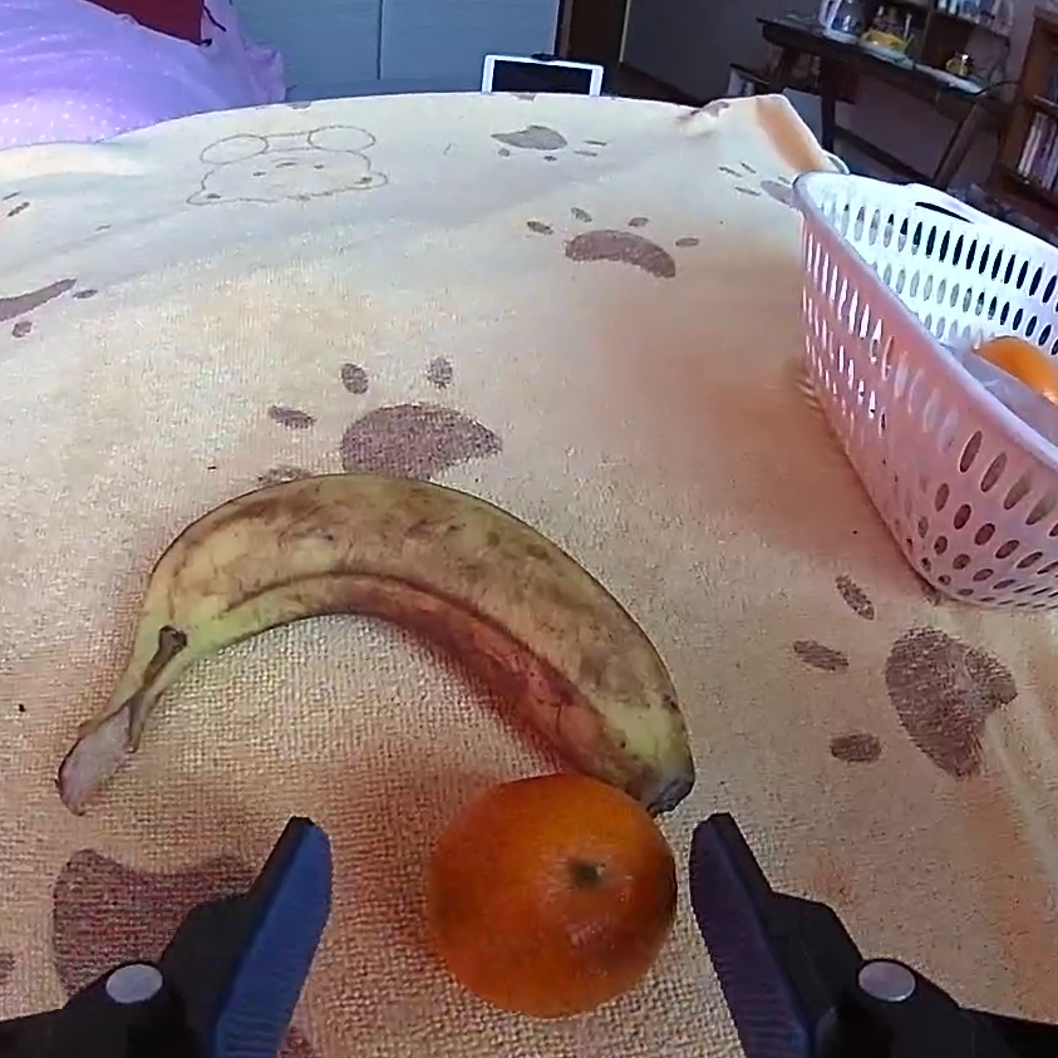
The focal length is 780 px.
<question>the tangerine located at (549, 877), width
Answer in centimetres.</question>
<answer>3.8</answer>
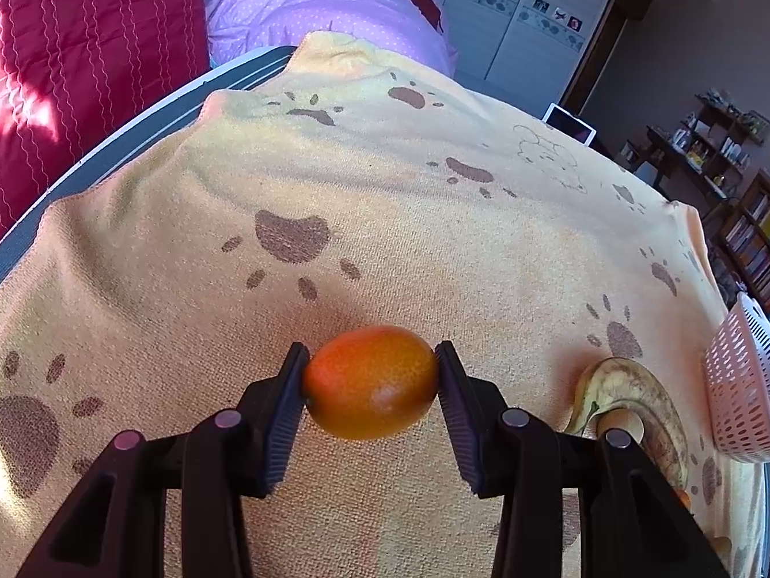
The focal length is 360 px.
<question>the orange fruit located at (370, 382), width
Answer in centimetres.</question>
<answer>4.2</answer>
